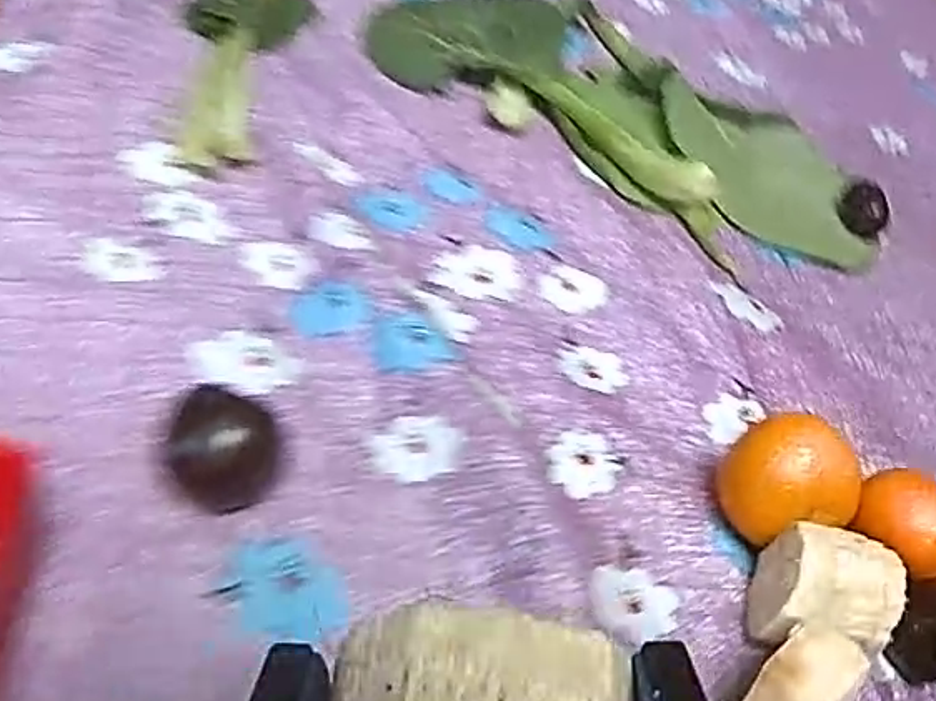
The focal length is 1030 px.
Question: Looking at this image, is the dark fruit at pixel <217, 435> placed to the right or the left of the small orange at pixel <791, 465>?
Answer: Left

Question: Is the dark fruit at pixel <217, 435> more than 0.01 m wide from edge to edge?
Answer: Yep

